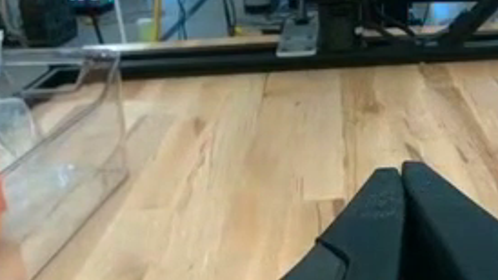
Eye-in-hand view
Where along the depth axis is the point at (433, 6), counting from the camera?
About 1105mm.
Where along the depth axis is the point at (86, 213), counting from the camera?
About 500mm.
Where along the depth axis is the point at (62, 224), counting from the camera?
About 488mm.
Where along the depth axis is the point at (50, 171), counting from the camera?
About 557mm.
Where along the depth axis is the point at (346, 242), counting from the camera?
About 73mm.
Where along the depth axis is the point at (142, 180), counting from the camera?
About 538mm.
